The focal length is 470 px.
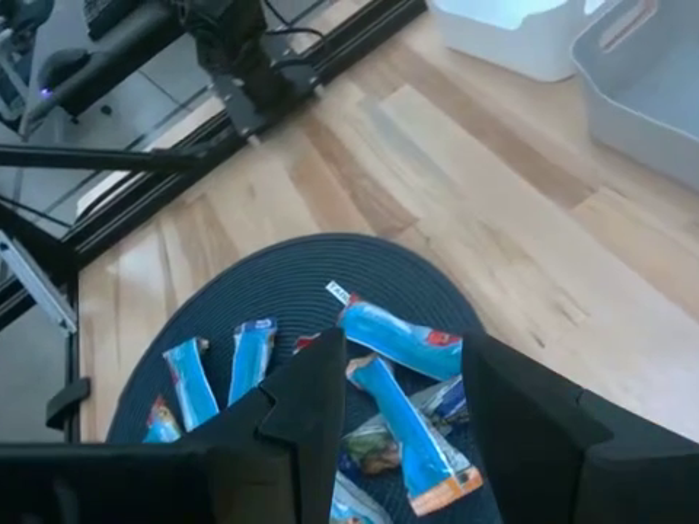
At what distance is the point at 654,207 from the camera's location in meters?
0.336

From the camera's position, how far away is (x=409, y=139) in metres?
0.495

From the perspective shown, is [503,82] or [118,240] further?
[118,240]

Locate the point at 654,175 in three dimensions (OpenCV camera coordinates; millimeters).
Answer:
(230, -65, 348)

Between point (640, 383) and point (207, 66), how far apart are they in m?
0.549

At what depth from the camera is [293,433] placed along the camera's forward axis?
6.1 cm

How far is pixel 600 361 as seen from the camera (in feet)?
0.978

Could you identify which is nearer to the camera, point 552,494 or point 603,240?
point 552,494

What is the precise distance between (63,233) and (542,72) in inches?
25.10

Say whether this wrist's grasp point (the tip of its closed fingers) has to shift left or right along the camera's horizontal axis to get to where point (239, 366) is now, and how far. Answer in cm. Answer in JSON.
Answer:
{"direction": "left", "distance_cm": 10.5}

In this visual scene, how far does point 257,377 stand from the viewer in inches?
15.25

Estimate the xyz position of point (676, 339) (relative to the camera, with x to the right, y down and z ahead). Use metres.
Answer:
(0.202, 0.048, 0.285)

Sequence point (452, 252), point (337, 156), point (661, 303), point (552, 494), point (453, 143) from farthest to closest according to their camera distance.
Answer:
point (337, 156)
point (453, 143)
point (452, 252)
point (661, 303)
point (552, 494)

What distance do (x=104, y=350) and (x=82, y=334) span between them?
6.0cm

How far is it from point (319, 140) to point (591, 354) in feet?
1.268

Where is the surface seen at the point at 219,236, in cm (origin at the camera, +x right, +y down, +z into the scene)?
(-15.2, -3.0, 55.4)

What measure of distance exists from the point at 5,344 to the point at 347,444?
2.661 metres

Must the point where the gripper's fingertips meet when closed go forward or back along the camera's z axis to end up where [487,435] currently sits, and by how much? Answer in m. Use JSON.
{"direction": "back", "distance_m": 0.020}

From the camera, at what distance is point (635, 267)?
12.57 inches

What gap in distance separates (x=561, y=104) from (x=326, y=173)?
0.245 meters

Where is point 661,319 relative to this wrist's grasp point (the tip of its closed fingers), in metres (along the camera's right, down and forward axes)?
(0.186, 0.017, 0.185)

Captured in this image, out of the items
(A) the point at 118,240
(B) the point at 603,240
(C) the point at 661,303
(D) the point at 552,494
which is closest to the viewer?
(D) the point at 552,494

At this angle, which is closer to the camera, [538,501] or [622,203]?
[538,501]

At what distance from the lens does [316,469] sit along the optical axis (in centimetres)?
7.2

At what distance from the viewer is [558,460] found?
0.063 meters

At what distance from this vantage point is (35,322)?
0.611 m

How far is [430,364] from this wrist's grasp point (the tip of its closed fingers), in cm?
22.6
